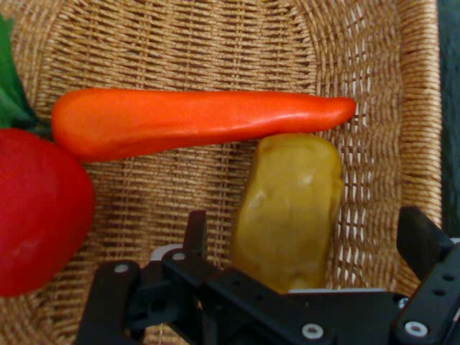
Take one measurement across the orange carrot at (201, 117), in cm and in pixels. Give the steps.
Physical size ≈ 16.9 cm
Edges: (53, 127), (355, 108)
Size in the image = √((355 − 53)² + (127 − 108)²) = 303 px
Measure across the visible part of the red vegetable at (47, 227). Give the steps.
Physical size ≈ 6.9 cm
Edges: (47, 141), (47, 281)
Size in the image = 281 − 141 = 140 px
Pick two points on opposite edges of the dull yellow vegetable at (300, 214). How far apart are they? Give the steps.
Physical size ≈ 4.9 cm
Edges: (242, 203), (335, 221)
Size in the image = √((335 − 242)² + (221 − 203)²) = 95 px
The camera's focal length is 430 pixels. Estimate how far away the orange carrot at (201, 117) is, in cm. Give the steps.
Depth = focal length × physical size ÷ size in the image = 430 × 16.9 ÷ 303 = 24.0 cm
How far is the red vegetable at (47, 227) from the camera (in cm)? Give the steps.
Depth = focal length × physical size ÷ size in the image = 430 × 6.9 ÷ 140 = 21.2 cm
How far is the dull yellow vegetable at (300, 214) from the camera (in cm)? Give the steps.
Depth = focal length × physical size ÷ size in the image = 430 × 4.9 ÷ 95 = 22.2 cm
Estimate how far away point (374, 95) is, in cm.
25.4
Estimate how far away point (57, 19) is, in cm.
27.6
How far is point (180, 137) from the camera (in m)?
0.241
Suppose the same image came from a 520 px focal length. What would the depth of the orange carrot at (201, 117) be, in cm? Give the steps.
Depth = focal length × physical size ÷ size in the image = 520 × 16.9 ÷ 303 = 29.0 cm
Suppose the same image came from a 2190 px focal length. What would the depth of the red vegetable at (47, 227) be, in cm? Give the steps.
Depth = focal length × physical size ÷ size in the image = 2190 × 6.9 ÷ 140 = 107.9 cm
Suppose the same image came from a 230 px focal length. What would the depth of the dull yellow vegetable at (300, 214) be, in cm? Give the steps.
Depth = focal length × physical size ÷ size in the image = 230 × 4.9 ÷ 95 = 11.9 cm
